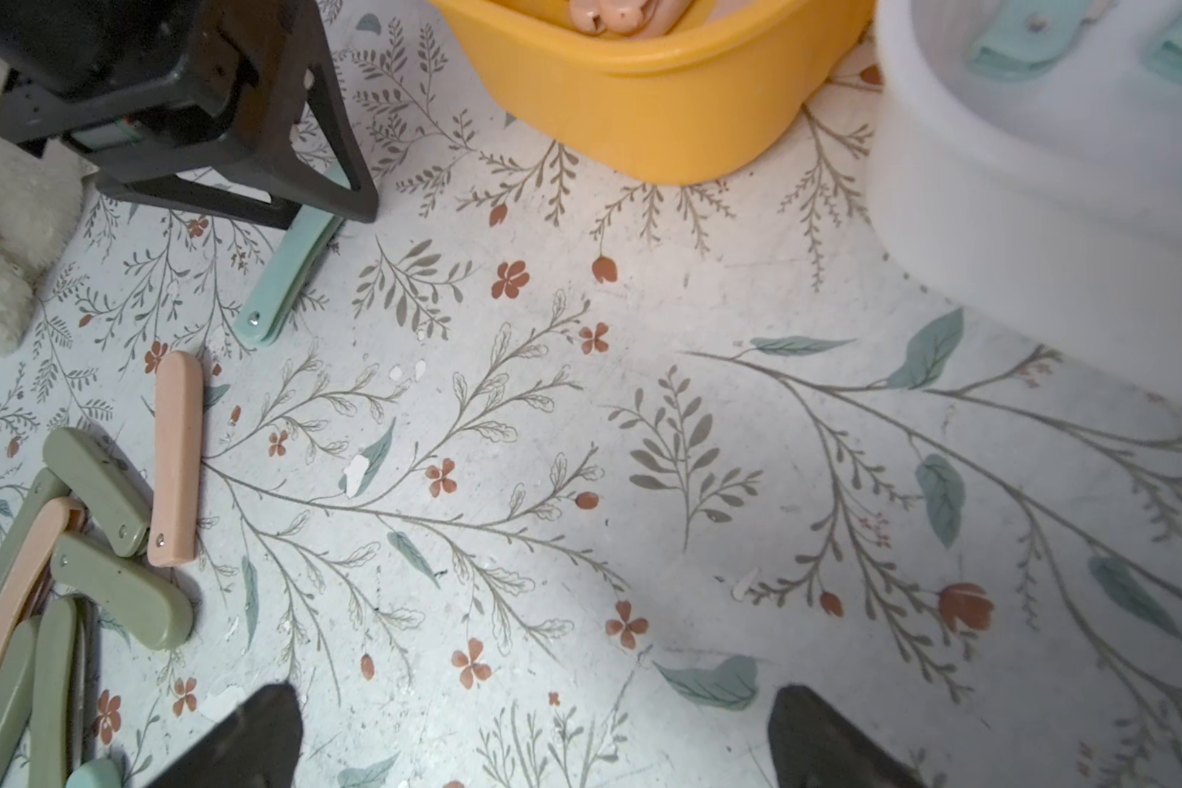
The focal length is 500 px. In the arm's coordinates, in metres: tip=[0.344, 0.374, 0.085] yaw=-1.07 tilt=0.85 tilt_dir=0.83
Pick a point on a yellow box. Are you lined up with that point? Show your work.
Yellow box: at (677, 105)
Spot straight below the gripper: (612, 679)
Gap right in the image ~ 0.036 m
Gap up in the image ~ 0.148 m
Image right, in the arm's axes = (cos(yaw), sin(yaw)) = (cos(-1.07), sin(-1.07)) = (0.480, -0.877)
Image up, in the arm's axes = (-sin(yaw), cos(yaw)) = (0.877, 0.480)
Move = gap right * image right + gap up * image up = 0.036 * (0.480, -0.877) + 0.148 * (0.877, 0.480) = (0.147, 0.039) m
New position = tip + move = (0.344, 0.374) + (0.147, 0.039) = (0.491, 0.413) m
Distance to move = sqrt(0.147**2 + 0.039**2) = 0.152 m
Lined up (within 0.02 m)? 0.152 >= 0.02, so no
